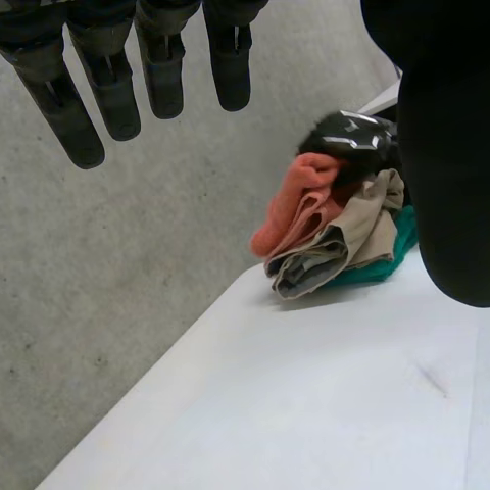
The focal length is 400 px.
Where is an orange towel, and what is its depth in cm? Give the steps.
Position in the image: (305, 204)
Endpoints: (283, 251), (335, 158)
Apparent size = sqrt((335 - 283)**2 + (251 - 158)**2) = 107 px
Real size ~ 15.8 cm
Depth = focal length * real size / apparent size = 400 * 15.8 / 107 = 59.1 cm
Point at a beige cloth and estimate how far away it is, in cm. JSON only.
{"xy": [355, 240], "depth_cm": 53.9}
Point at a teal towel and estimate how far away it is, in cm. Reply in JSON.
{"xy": [376, 273], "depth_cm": 58.5}
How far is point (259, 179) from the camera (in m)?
1.127
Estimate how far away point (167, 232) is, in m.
0.843
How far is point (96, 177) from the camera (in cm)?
74.4
